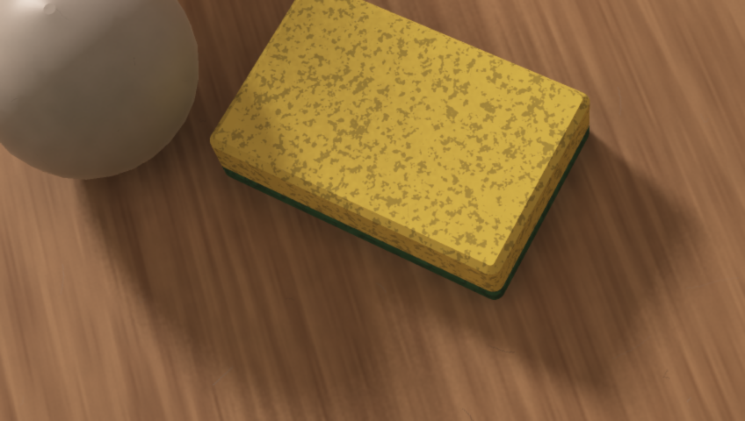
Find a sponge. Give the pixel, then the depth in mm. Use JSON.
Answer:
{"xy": [404, 139], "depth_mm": 451}

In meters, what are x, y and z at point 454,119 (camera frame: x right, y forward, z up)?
(0.024, 0.451, 0.026)

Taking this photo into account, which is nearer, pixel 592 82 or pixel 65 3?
pixel 65 3

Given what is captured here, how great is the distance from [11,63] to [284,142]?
0.080 m

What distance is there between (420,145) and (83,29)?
100 millimetres

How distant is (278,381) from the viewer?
45.2cm

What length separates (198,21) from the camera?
502mm

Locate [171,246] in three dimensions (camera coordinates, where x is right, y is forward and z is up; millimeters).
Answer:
(-60, 473, -11)

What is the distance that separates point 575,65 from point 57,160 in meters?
0.158

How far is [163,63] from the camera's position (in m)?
0.441

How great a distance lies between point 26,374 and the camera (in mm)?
462

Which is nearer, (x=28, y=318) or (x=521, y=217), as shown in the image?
(x=521, y=217)

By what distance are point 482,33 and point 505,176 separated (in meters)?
0.064

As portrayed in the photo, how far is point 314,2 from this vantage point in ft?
1.547

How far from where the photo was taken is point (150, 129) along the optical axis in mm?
446

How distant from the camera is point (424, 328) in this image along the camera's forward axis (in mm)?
453

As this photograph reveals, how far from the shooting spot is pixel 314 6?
18.54 inches
